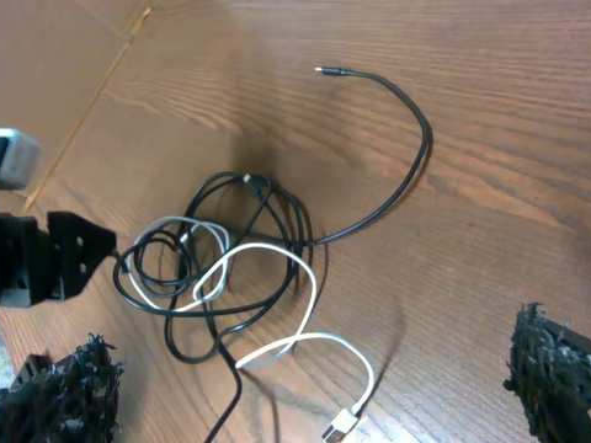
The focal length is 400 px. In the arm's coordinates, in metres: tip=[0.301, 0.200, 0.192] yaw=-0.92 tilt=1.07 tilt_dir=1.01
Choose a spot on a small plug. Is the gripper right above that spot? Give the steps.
Small plug: pixel (344, 422)
Going straight down, the gripper lands at: (476, 419)
Gap right in the image ≈ -0.091 m
Gap up in the image ≈ 0.001 m
Image right, in the arm's axes = (cos(yaw), sin(yaw)) = (cos(-0.92), sin(-0.92)) = (0.606, -0.796)
Image up, in the arm's axes = (-sin(yaw), cos(yaw)) = (0.796, 0.606)
Move = gap right × image right + gap up × image up = -0.091 × (0.606, -0.796) + 0.001 × (0.796, 0.606) = (-0.054, 0.073) m
Goal = tip + move = (0.301, 0.200) + (-0.054, 0.073) = (0.247, 0.273) m
Distance to move = √((-0.054)² + 0.073²) = 0.091 m
Lined up (within 0.02 m)? 0.091 ≥ 0.02, so no
